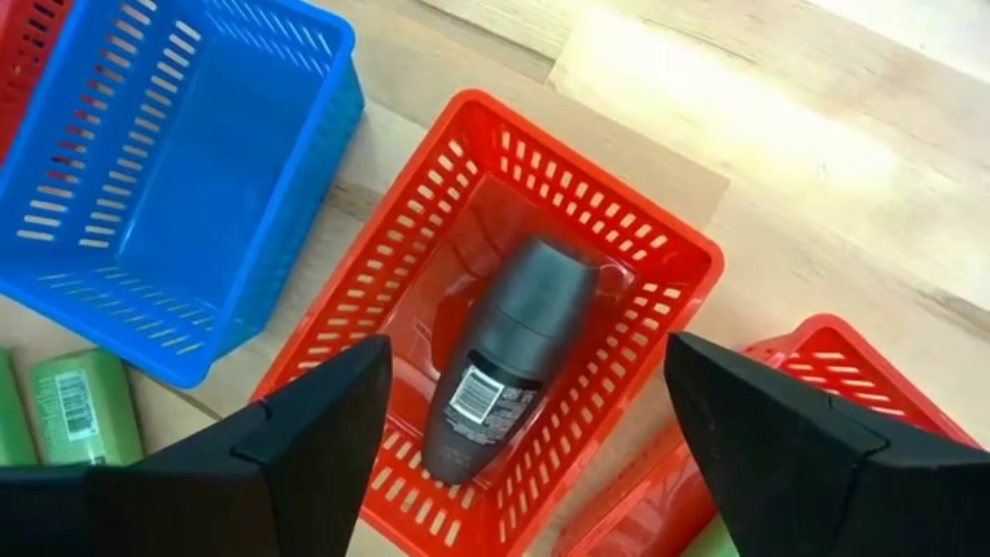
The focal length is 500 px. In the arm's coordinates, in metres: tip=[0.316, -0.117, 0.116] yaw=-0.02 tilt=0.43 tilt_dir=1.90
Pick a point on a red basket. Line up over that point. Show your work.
Red basket: pixel (658, 271)
Spot straight below the gripper: (552, 334)
Gap right in the image ≈ 0.044 m
Gap up in the image ≈ 0.025 m
Image right, in the arm's axes = (cos(yaw), sin(yaw)) = (cos(-0.02), sin(-0.02)) = (1.000, -0.020)
Image up, in the arm's axes = (-sin(yaw), cos(yaw)) = (0.020, 1.000)
Move = gap right · image right + gap up · image up = 0.044 · (1.000, -0.020) + 0.025 · (0.020, 1.000) = (0.044, 0.024) m
New position = tip + move = (0.316, -0.117) + (0.044, 0.024) = (0.360, -0.093) m
Distance to move = √(0.044² + 0.024²) = 0.050 m
Lined up already (within 0.02 m)? 0.050 ≥ 0.02, so no
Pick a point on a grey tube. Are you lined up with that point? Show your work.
Grey tube: pixel (511, 356)
Spot straight below the gripper: (552, 334)
Gap right in the image ≈ -0.015 m
Gap up in the image ≈ -0.008 m
Image right, in the arm's axes = (cos(yaw), sin(yaw)) = (cos(-0.02), sin(-0.02)) = (1.000, -0.020)
Image up, in the arm's axes = (-sin(yaw), cos(yaw)) = (0.020, 1.000)
Move = gap right · image right + gap up · image up = -0.015 · (1.000, -0.020) + (-0.008) · (0.020, 1.000) = (-0.015, -0.008) m
New position = tip + move = (0.316, -0.117) + (-0.015, -0.008) = (0.301, -0.125) m
Distance to move = √((-0.015)² + (-0.008)²) = 0.017 m
Lined up (within 0.02 m)? 0.017 < 0.02, so yes
